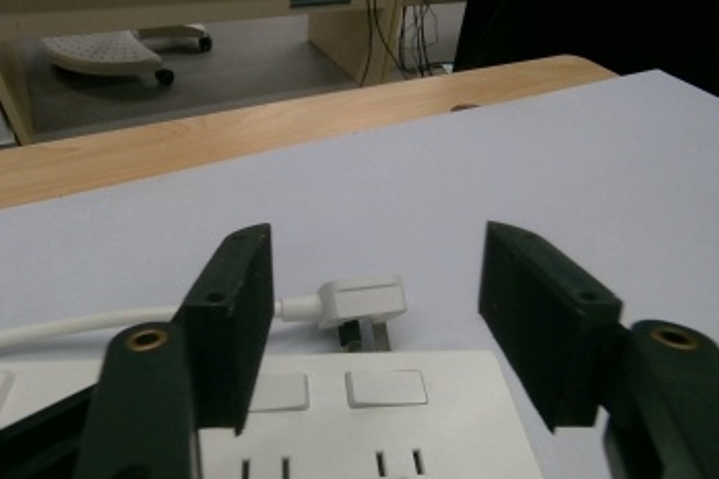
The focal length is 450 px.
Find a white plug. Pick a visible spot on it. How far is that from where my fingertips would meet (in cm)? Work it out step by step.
Where the fingertips would meet: pixel (369, 261), depth ≈ 11.4 cm
White plug: pixel (348, 300), depth ≈ 18.5 cm
Ahead = object depth - fingertip depth = 18.5 - 11.4 = 7.1 cm
Right of the fingertips ≈ -0.3 cm
Down from the fingertips ≈ 2.1 cm
Distance = √(ahead² + right² + down²) = √(7.1² + (-0.3)² + 2.1²) = 7.4 cm
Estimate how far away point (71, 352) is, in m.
0.192
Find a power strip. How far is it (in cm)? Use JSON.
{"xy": [399, 413], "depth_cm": 16.0}
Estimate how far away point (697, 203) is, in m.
0.318
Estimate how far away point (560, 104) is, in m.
0.409
